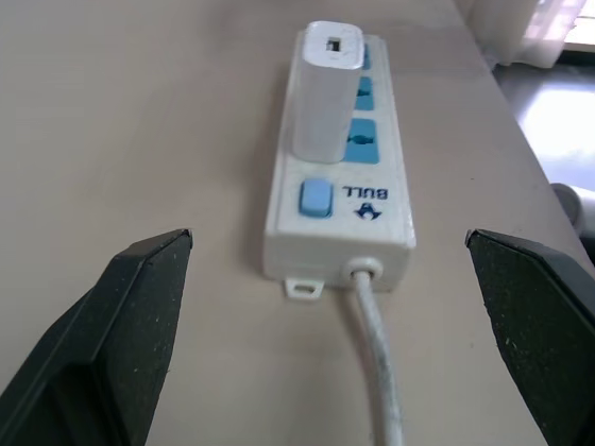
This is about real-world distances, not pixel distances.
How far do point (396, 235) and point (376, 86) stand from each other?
0.300ft

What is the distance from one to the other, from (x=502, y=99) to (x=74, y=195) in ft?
0.796

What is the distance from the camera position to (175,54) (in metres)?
0.256

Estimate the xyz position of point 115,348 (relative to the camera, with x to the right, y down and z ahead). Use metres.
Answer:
(-0.027, 0.019, 0.062)

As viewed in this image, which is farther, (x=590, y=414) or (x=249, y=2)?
(x=249, y=2)

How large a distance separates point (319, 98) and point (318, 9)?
20.5cm

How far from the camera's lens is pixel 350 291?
0.532 ft

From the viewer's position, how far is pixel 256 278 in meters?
0.163

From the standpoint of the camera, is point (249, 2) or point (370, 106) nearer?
point (370, 106)

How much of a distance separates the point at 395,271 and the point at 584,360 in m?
0.090

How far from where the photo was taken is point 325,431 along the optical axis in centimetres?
13.0

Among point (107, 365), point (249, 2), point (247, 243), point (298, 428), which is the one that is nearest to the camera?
point (107, 365)

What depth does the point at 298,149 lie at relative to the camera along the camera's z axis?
164mm

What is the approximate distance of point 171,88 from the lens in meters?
0.233

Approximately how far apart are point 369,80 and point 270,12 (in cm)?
14.1

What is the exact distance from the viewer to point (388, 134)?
179 millimetres

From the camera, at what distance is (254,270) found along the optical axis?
0.542 ft

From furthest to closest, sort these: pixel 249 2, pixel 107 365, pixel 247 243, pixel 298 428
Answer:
pixel 249 2, pixel 247 243, pixel 298 428, pixel 107 365

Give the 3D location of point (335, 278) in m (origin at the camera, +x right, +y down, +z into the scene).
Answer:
(0.014, 0.021, 0.159)

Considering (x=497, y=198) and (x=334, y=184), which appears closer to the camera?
(x=334, y=184)

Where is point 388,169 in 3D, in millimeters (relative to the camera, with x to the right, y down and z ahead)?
(36, -21, 166)

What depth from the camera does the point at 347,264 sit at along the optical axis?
0.152m

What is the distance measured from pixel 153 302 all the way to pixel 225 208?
0.108 m
